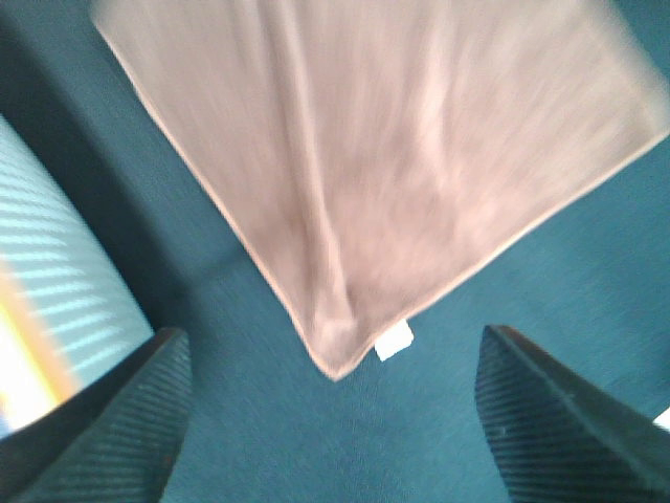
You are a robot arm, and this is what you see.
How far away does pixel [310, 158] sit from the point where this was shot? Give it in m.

0.399 metres

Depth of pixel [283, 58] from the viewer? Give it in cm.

40.0 centimetres

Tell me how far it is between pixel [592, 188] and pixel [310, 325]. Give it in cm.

24.7 centimetres

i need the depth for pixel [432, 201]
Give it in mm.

405 millimetres

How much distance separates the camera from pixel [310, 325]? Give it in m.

0.397 metres

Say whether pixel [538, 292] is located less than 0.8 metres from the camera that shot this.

yes

